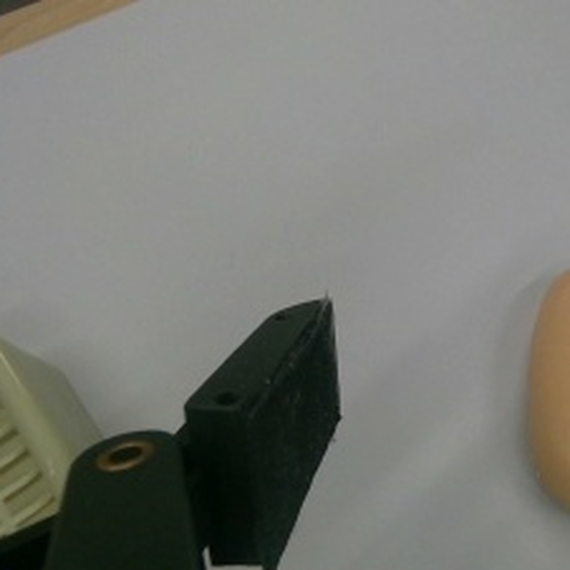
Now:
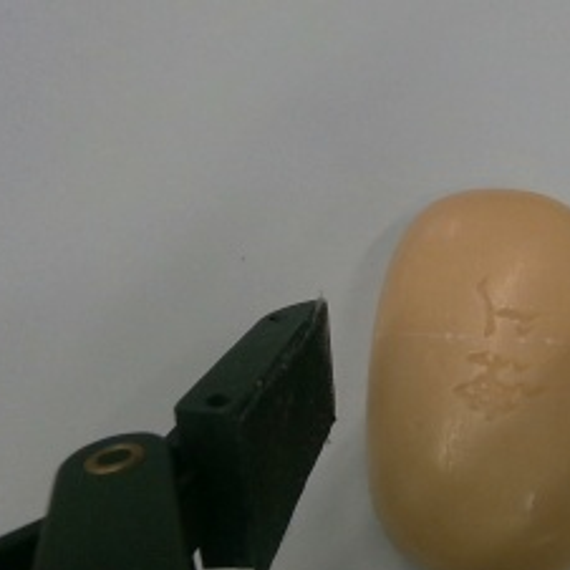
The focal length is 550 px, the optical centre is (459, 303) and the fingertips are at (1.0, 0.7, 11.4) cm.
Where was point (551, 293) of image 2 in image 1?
out of view
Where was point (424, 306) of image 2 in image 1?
out of view
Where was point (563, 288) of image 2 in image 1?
out of view
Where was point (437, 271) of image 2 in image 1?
out of view
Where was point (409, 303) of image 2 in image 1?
[563, 329]
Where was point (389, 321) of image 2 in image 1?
[546, 340]
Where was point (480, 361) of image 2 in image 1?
out of view
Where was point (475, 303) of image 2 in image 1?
out of view
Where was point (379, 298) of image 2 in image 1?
[534, 325]
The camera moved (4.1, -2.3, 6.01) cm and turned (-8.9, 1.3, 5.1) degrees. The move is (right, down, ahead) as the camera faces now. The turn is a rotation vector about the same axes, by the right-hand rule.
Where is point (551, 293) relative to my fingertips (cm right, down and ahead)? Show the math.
Same point in image 1: out of view, so can't triangulate
Depth by eye ≈ 11.9 cm
Right of the camera = (x - centre x) · depth / focal length = (551 - 459) · 11.9 / 550 = 2.0 cm
Down from the camera = (y - centre y) · depth / focal length = (293 - 303) · 11.9 / 550 = -0.2 cm
From the fingertips = (right, down, depth) - fingertips = (2.0, -0.2, 11.9) - (1.0, 0.7, 11.4) = (1.0, -0.9, 0.5) cm
Between the fingers? maybe
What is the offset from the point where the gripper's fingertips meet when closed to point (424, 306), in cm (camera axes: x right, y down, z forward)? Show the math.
Same point in image 1: out of view, so can't triangulate
Depth by eye ≈ 12.1 cm
Right of the camera = (x - centre x) · depth / focal length = (424 - 459) · 12.1 / 550 = -0.8 cm
Down from the camera = (y - centre y) · depth / focal length = (306 - 303) · 12.1 / 550 = 0.1 cm
From the fingertips = (right, down, depth) - fingertips = (-0.8, 0.1, 12.1) - (1.0, 0.7, 11.4) = (-1.8, -0.6, 0.7) cm
Between the fingers? maybe
